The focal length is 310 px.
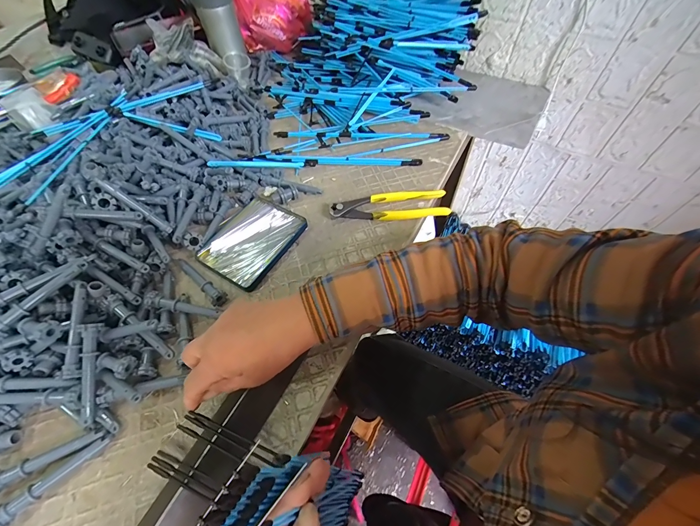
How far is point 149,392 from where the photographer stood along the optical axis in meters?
0.323

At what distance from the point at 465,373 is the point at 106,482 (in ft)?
1.460

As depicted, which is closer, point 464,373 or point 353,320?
point 353,320

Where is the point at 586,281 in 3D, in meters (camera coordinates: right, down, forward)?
(0.170, 0.013, 0.225)

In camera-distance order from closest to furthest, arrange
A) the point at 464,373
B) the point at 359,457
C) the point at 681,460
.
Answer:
the point at 681,460 → the point at 464,373 → the point at 359,457

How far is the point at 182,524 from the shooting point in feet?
0.830

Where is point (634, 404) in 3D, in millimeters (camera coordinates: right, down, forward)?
(181, 90, 199)

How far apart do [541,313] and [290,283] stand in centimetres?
27.0

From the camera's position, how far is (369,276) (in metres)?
0.281

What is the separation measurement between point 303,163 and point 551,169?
0.555 metres

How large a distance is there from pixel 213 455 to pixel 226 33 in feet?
2.281

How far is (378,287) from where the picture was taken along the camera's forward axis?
0.914ft

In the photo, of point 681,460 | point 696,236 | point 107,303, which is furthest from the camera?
point 107,303

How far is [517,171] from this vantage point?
73.6cm

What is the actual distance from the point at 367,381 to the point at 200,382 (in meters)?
0.307

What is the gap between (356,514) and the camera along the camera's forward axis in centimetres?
85.1

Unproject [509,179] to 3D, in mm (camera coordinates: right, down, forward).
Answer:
(389, -203, 765)

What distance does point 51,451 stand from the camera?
0.297 metres

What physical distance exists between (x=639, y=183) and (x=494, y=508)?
676 millimetres

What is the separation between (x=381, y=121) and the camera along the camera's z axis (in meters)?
0.559

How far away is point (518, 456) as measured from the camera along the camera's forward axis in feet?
0.769

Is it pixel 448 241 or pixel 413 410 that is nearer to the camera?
pixel 448 241

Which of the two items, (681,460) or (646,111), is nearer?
(681,460)
